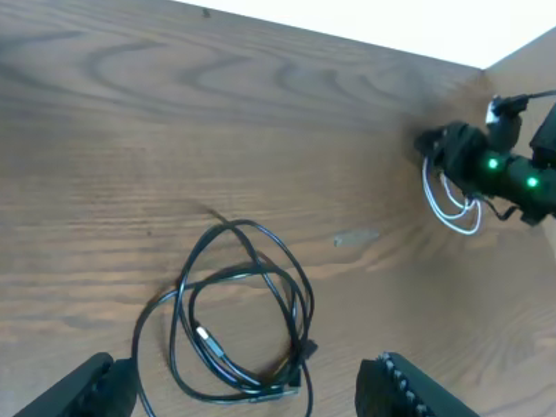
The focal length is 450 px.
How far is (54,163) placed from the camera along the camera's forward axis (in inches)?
15.03

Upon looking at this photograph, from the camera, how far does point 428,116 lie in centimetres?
76.7

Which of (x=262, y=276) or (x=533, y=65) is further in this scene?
(x=533, y=65)

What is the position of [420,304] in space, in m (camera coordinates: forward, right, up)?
(0.603, 0.187, -0.127)

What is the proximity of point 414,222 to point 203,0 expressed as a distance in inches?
16.08

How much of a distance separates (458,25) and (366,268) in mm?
464

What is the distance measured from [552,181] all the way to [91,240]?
48.2 cm

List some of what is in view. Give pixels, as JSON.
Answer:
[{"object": "white cable", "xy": [451, 213]}, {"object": "black cable", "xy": [233, 318]}]

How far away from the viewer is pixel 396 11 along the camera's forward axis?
0.677m

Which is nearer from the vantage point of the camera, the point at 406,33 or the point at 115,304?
the point at 115,304

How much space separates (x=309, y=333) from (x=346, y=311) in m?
0.063

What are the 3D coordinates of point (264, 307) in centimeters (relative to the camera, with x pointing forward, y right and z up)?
(46.0, -1.5, -10.2)

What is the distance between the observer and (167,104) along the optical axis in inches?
18.59

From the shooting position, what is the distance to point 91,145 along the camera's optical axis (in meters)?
0.407

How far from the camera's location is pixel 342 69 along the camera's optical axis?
67.1cm

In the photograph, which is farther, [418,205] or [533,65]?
[533,65]

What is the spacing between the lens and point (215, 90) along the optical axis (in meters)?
0.517

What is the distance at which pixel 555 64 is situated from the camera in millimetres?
855
